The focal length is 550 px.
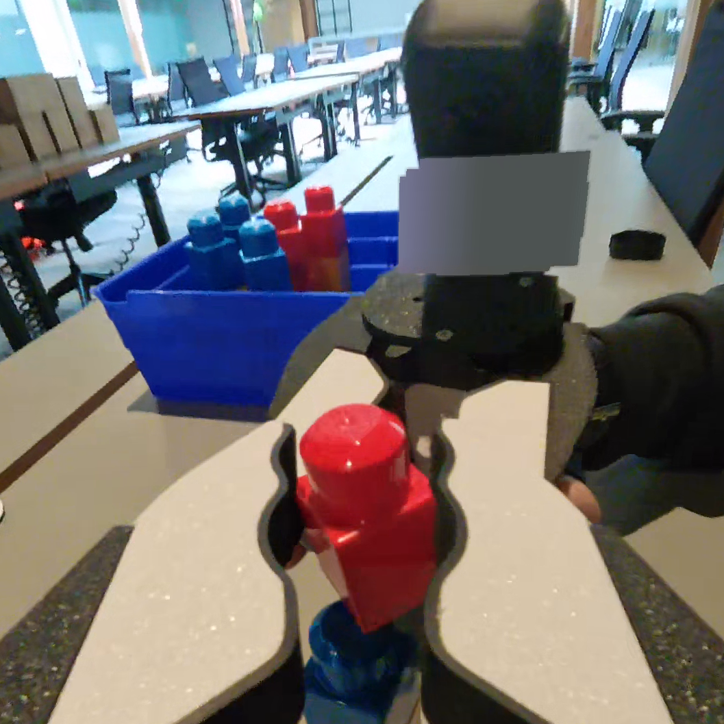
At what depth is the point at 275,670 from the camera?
63 mm

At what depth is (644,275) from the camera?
714 millimetres

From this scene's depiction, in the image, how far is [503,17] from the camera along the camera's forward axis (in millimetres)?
162

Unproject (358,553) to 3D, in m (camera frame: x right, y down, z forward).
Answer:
(-0.001, 0.044, 0.118)

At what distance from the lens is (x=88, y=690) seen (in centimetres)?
6.0

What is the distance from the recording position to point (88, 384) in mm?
535

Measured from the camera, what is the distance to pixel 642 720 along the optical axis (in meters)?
0.057

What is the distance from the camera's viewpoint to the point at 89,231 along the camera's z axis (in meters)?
4.359

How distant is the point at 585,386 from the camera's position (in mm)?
172

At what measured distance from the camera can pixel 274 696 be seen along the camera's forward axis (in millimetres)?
63
